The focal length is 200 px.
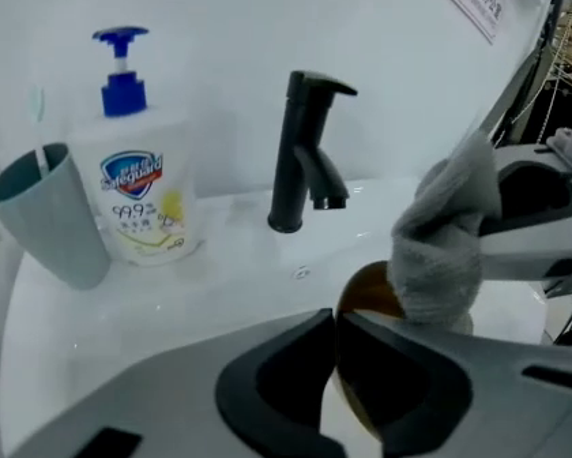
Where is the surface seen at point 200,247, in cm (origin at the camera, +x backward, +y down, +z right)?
(-23.5, 2.1, -9.7)

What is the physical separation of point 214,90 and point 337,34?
6.74 inches

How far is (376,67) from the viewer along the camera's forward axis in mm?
231

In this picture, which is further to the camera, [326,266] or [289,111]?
[326,266]

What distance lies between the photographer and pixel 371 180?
0.37 m

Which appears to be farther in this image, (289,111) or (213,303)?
(213,303)

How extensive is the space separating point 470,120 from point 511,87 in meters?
0.16

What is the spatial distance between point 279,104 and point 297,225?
0.533 ft

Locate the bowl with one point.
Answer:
(365, 293)

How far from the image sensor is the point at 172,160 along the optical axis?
0.510 ft

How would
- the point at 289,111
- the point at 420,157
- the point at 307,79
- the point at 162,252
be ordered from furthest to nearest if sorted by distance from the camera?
1. the point at 420,157
2. the point at 162,252
3. the point at 289,111
4. the point at 307,79

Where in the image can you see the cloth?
(440, 247)

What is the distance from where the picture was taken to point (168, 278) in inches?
8.39

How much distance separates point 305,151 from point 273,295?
6.26 inches

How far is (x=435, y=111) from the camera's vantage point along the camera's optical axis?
0.30 m

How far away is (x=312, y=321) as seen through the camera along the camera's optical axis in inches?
3.76

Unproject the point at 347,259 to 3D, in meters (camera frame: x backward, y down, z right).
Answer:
(-0.261, 0.042, 0.080)

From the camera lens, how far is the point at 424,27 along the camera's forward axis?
18.7 centimetres

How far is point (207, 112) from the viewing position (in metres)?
0.23
